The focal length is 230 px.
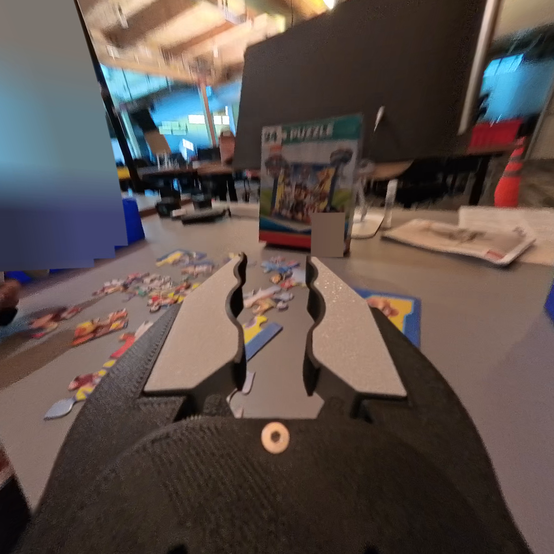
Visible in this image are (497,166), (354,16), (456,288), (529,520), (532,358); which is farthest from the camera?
(497,166)

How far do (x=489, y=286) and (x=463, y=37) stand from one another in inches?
13.87

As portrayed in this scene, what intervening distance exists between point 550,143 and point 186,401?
7.86 metres

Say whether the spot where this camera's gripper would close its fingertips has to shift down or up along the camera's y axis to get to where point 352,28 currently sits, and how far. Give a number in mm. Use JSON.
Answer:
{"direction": "up", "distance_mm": 420}

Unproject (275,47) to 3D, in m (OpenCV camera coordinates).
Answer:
(-0.003, -0.487, 0.493)

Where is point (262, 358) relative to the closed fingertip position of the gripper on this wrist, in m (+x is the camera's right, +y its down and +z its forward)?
(-0.014, 0.096, 0.080)

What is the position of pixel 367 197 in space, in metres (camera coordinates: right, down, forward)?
(1.451, -1.275, 3.740)

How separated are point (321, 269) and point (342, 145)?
1.123ft

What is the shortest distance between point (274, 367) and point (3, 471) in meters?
0.21

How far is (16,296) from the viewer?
320mm

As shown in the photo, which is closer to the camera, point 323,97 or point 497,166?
point 323,97

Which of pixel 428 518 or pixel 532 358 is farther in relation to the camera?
pixel 532 358

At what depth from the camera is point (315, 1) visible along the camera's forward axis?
3.58 metres

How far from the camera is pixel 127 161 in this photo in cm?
152.0

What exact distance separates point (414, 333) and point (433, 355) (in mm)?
30

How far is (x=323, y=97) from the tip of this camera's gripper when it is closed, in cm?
44.7

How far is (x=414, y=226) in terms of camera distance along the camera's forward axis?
49.2cm

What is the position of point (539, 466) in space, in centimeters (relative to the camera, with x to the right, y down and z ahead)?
(15.8, 11.4, 14.0)

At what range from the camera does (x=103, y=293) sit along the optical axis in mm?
380

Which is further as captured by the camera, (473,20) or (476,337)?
(473,20)

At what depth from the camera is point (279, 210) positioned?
45.2 centimetres

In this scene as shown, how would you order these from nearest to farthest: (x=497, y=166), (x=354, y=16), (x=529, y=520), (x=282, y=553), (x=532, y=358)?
(x=282, y=553) < (x=529, y=520) < (x=532, y=358) < (x=354, y=16) < (x=497, y=166)

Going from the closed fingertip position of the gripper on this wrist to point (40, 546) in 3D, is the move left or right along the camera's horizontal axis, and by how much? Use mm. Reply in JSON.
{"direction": "left", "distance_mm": 40}

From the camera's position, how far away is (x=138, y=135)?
445.0 centimetres

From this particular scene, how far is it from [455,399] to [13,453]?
0.29 meters

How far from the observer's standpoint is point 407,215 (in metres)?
0.58

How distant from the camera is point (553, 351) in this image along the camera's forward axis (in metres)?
0.21
